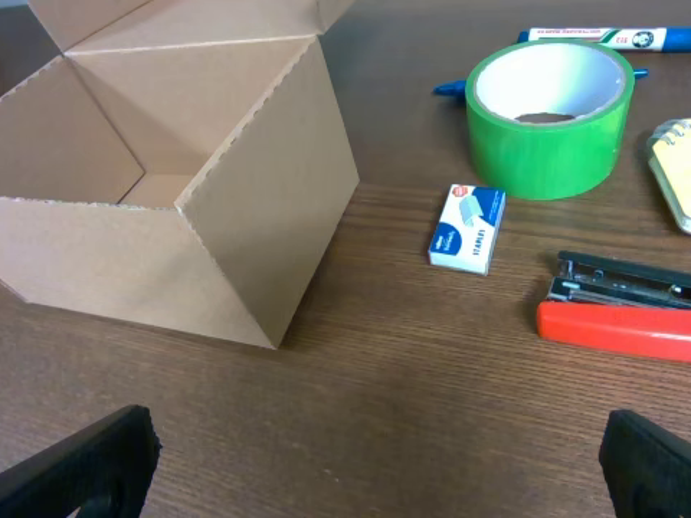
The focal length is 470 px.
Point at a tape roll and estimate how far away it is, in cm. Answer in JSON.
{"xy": [546, 160], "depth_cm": 25.1}
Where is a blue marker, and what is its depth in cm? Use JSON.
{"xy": [664, 38], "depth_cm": 32.4}
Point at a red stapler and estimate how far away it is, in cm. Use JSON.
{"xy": [629, 308], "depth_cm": 20.0}
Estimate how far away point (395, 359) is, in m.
0.232
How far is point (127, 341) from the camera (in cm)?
27.6
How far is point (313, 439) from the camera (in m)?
0.215
